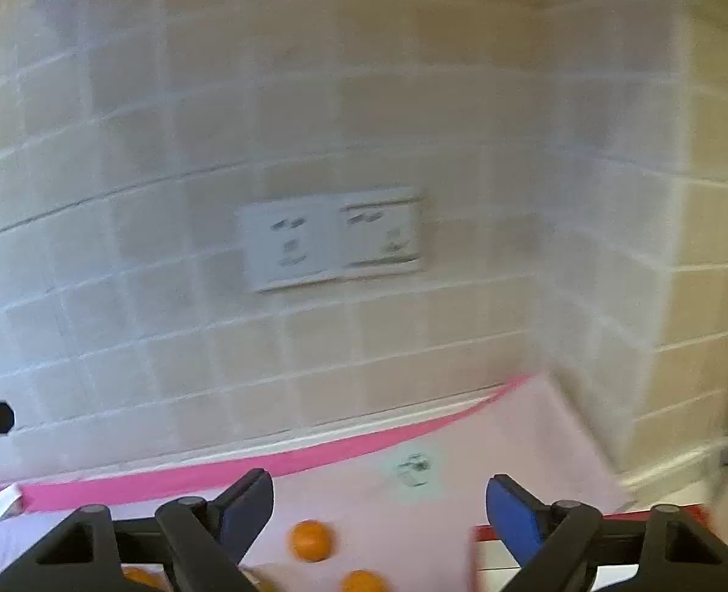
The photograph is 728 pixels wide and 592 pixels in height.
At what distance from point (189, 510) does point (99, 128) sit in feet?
1.23

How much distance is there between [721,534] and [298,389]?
488 mm

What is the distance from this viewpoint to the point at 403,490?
42.4cm

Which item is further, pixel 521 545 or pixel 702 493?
pixel 702 493

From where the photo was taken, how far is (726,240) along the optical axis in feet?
0.99

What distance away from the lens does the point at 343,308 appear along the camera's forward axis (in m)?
0.46

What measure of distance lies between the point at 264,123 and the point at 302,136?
36 mm

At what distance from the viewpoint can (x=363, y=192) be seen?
41.4 centimetres

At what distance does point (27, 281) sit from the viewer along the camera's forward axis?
0.36 m

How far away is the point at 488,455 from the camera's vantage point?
17.36 inches

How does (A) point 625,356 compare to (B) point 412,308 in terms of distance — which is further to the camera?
(B) point 412,308

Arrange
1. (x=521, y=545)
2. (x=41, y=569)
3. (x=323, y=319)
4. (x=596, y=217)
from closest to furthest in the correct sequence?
(x=41, y=569), (x=521, y=545), (x=596, y=217), (x=323, y=319)

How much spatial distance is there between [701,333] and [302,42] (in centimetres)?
43.9

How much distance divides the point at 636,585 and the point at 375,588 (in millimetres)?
324

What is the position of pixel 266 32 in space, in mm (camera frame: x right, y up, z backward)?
(-85, 232, -343)

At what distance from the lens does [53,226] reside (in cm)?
35.0

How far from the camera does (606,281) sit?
0.38 meters

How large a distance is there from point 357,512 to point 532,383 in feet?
0.76

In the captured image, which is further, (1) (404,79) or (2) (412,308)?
(2) (412,308)

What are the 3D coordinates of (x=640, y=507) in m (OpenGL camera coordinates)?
(0.307, -0.221, -0.393)

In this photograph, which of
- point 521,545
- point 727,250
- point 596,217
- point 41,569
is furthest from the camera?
point 596,217

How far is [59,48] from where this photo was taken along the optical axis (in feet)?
0.96

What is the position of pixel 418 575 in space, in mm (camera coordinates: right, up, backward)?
(46, -241, -340)
